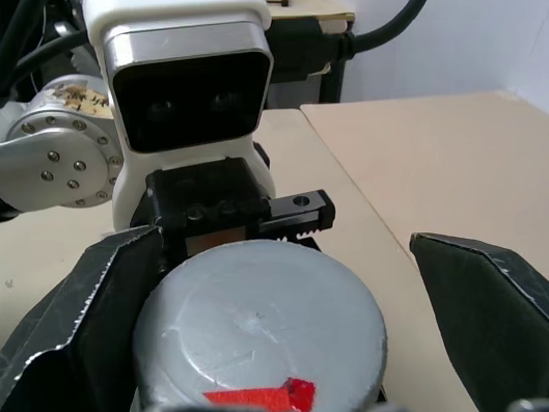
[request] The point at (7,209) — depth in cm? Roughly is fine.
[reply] 21 cm
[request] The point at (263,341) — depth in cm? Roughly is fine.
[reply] 8 cm
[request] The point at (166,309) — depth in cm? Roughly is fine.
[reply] 8 cm
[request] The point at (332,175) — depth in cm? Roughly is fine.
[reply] 49 cm
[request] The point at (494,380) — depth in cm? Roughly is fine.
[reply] 7 cm
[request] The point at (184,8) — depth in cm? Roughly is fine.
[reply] 10 cm
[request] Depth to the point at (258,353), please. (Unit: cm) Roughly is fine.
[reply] 7 cm
